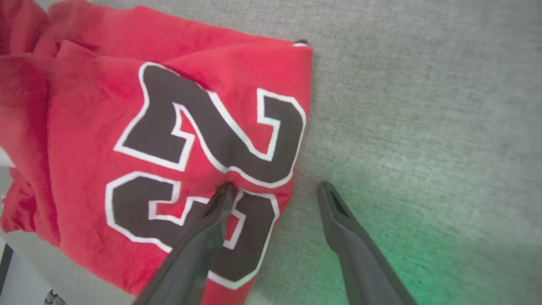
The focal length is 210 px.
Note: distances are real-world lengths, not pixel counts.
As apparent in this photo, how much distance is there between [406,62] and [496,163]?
53 mm

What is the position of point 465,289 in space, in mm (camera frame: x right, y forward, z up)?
(74, 74, -53)

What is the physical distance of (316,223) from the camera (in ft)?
0.305

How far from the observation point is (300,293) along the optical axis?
94 mm

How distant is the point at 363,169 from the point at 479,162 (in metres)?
0.043

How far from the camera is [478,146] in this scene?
0.255 feet

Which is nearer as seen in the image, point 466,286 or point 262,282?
point 466,286

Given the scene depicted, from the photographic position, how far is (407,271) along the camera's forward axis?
8.1 centimetres

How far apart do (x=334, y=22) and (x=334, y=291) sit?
125mm

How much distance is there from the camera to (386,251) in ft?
0.276

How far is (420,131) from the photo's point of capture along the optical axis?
0.276ft

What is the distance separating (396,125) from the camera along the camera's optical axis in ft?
0.285

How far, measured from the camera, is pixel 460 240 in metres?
0.076

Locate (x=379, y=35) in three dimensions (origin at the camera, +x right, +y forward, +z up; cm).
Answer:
(5.0, 9.4, 5.4)

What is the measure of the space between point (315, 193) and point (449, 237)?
53mm

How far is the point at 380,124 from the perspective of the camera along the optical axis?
88 millimetres

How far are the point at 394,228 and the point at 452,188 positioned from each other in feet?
0.090

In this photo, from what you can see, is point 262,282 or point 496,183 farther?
point 262,282

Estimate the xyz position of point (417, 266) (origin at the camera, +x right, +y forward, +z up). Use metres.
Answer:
(0.059, 0.080, -0.046)

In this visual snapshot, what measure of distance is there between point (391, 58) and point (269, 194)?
0.267 feet
